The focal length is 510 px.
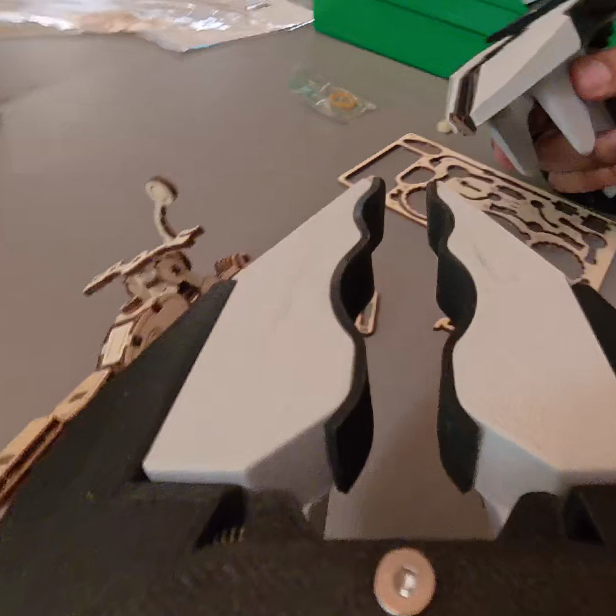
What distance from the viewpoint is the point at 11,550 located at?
0.225 ft

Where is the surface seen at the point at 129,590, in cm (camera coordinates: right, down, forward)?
(-1.6, 2.6, 5.9)

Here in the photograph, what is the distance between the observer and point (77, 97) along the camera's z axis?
370 millimetres

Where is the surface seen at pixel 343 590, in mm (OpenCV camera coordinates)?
(4, 26, 54)

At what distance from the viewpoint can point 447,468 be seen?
83 millimetres

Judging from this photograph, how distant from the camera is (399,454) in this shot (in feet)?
0.649

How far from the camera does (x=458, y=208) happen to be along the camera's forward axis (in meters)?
0.111

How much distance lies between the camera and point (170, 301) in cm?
18.4

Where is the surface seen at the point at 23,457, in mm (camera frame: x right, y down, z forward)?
(-68, 35, 156)

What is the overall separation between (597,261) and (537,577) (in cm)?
27.1

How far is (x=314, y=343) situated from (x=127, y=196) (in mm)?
242

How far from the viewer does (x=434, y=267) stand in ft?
0.874

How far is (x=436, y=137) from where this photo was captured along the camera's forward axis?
365 millimetres

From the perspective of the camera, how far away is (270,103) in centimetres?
38.3
